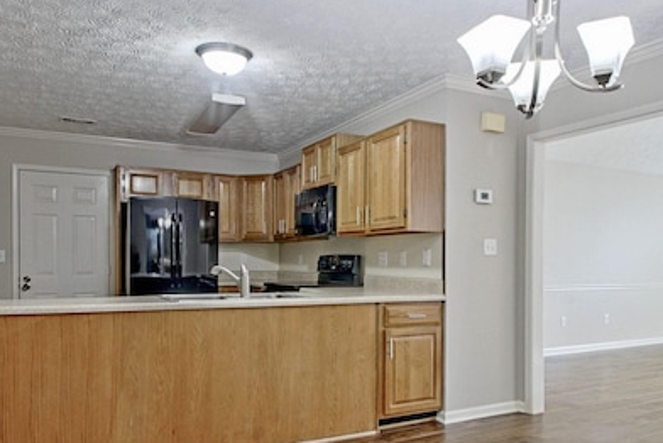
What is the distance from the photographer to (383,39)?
328cm

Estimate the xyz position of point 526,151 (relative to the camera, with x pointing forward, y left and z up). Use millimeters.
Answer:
(4152, -1466, 518)

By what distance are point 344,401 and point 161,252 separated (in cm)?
285

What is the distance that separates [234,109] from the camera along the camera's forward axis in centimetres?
417

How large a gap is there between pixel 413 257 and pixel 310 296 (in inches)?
40.8

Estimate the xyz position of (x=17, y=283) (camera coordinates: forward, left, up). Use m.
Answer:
(5.46, 3.09, -0.62)

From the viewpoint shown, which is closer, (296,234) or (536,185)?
(536,185)

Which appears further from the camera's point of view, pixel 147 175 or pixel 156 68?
pixel 147 175

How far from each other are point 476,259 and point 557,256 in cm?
317

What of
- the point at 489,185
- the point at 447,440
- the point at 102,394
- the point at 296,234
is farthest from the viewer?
the point at 296,234

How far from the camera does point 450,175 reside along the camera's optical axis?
3938 millimetres

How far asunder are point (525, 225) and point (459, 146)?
80 cm

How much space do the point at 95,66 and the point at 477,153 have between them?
8.86 ft

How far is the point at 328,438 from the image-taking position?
11.1ft

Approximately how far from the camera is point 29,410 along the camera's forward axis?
106 inches

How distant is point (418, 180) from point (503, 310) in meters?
1.20

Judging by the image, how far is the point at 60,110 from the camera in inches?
191

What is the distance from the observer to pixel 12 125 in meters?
5.36

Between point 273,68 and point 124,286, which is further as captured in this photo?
point 124,286

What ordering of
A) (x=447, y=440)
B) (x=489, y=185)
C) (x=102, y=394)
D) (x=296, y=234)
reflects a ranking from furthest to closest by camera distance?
(x=296, y=234), (x=489, y=185), (x=447, y=440), (x=102, y=394)

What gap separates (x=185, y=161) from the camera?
628 cm

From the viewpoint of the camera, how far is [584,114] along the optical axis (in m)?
3.72

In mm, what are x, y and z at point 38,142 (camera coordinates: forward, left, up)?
(5605, 2914, 768)
